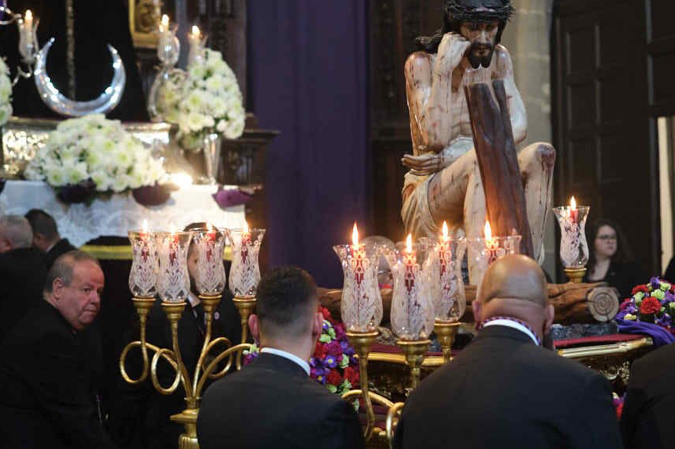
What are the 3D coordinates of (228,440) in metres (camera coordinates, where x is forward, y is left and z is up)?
(3.35, 0.25, -0.50)

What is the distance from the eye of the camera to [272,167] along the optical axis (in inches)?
410

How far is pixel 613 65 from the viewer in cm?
1001

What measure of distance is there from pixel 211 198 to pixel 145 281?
3.79 meters

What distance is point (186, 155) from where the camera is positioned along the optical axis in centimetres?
887

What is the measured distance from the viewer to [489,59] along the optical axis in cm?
582

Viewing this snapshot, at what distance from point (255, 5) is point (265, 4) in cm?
8

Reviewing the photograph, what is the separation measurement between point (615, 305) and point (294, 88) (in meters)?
5.91

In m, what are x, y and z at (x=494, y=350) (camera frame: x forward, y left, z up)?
(3.08, -0.34, -0.27)

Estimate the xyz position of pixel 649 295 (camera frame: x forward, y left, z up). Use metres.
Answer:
(5.08, -1.10, -0.25)

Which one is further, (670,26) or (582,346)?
(670,26)

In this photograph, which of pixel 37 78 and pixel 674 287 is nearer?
pixel 674 287

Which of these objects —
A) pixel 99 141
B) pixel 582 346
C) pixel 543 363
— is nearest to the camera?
pixel 543 363

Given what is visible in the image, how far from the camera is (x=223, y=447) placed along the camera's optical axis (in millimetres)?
3361

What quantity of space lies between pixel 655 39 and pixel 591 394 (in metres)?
6.98

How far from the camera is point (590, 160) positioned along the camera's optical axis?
10.3 metres

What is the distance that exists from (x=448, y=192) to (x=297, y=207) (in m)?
4.90

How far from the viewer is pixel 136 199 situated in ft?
25.8

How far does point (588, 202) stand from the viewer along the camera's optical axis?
10.3 metres

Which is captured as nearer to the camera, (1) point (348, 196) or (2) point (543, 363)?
(2) point (543, 363)

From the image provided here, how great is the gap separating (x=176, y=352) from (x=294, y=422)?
1178mm

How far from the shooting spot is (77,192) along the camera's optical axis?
7.47 metres

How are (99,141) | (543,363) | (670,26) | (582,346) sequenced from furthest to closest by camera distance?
(670,26), (99,141), (582,346), (543,363)
